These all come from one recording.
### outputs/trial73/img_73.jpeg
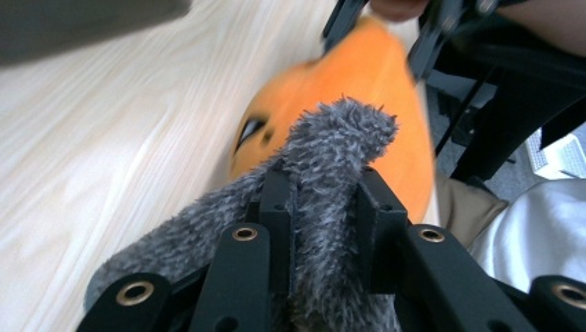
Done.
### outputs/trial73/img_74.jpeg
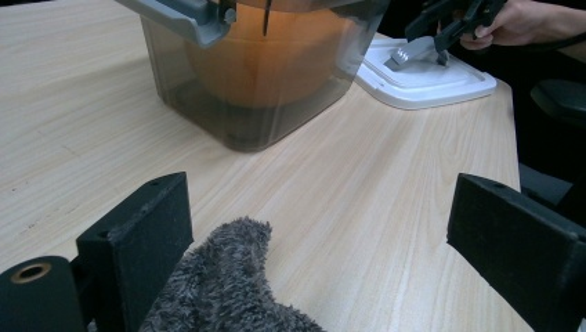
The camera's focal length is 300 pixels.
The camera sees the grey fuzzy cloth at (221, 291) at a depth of thirteen centimetres.
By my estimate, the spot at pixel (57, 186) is twenty centimetres from the camera.
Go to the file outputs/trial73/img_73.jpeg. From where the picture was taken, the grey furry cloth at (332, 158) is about nine centimetres away.
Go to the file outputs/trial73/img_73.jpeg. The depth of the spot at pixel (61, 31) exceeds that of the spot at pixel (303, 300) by eighteen centimetres.
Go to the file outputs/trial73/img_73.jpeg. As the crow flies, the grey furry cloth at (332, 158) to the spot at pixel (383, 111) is four centimetres.
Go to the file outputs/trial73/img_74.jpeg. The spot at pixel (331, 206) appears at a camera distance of twenty-three centimetres.
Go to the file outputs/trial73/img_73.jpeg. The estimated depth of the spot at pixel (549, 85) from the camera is thirty-eight centimetres.
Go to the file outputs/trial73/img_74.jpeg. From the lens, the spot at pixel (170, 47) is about twenty-three centimetres away.
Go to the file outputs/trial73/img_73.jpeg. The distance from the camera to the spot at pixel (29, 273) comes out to sixteen centimetres.
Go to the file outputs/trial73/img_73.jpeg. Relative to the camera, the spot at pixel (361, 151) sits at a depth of ten centimetres.
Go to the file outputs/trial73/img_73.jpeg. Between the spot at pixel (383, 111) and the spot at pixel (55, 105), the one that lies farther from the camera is the spot at pixel (55, 105).
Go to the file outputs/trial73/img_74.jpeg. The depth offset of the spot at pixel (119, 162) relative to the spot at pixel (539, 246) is fifteen centimetres.
